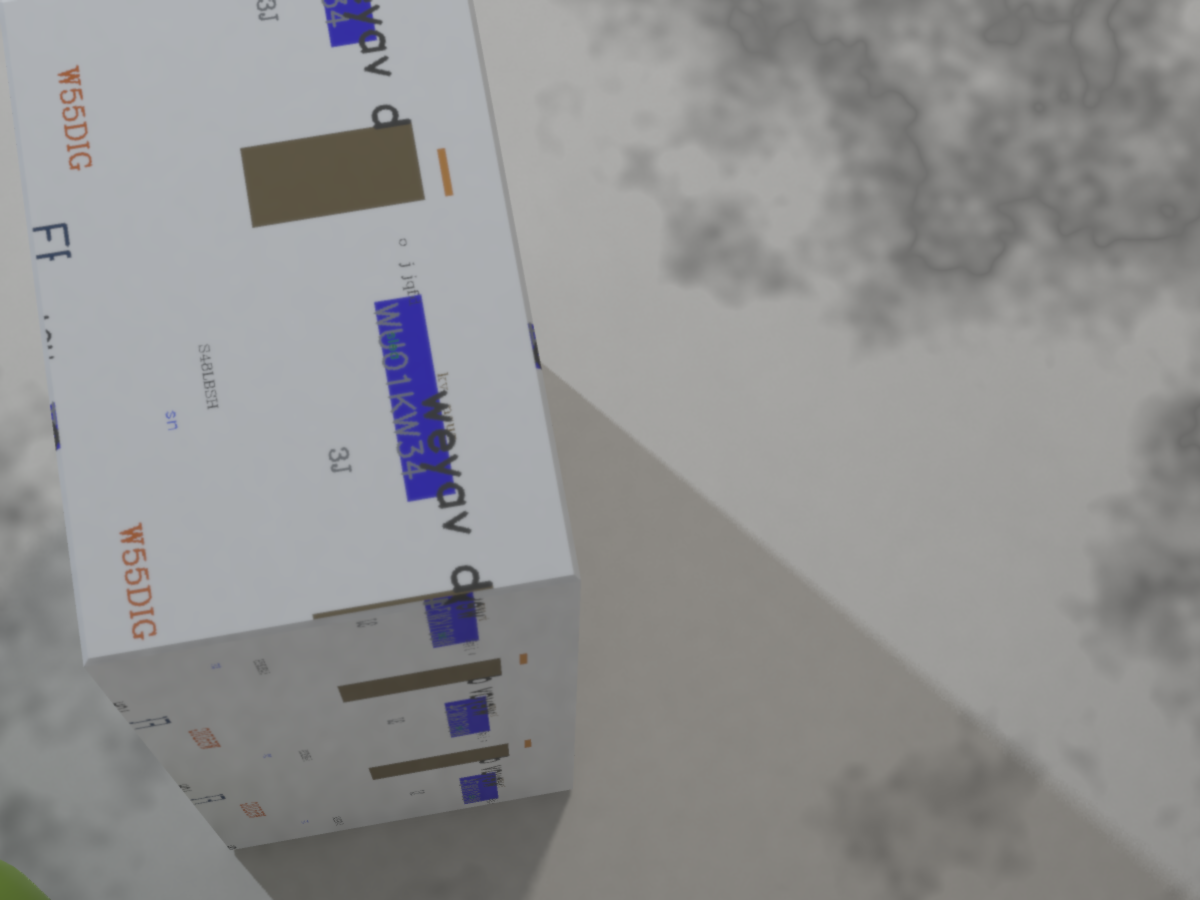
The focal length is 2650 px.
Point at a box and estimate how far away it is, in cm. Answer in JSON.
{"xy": [297, 404], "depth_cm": 34.9}
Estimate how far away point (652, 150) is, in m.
0.535
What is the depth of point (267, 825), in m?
0.474
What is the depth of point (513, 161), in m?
0.534
